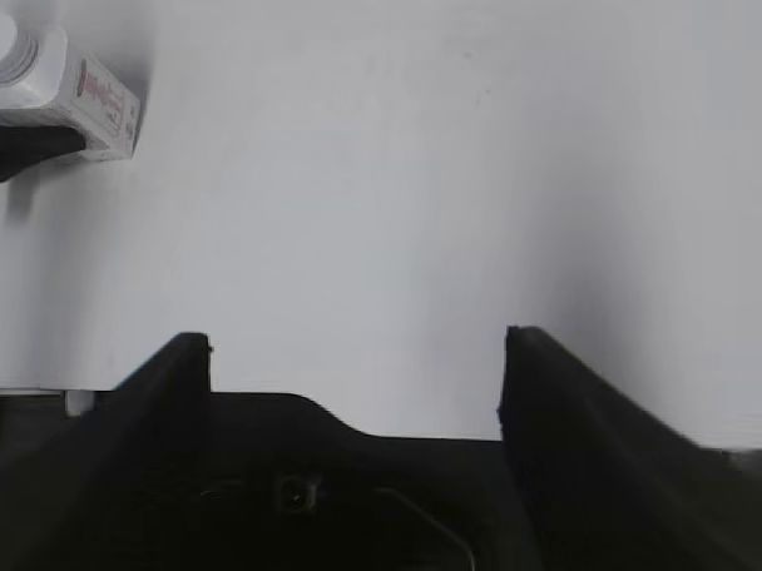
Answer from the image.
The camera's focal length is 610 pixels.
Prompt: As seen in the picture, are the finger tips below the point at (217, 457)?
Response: No.

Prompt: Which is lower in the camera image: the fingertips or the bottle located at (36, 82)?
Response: The fingertips.

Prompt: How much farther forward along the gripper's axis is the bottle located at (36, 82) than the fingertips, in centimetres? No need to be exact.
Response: 28 centimetres.

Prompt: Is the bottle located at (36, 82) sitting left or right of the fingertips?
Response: Left.

